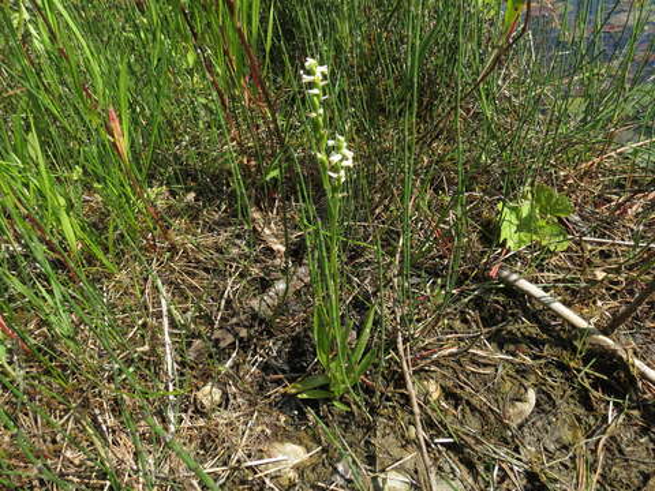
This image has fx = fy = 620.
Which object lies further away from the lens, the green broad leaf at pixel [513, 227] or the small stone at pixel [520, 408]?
The green broad leaf
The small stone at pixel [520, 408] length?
30 mm
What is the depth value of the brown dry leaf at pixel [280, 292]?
510 mm
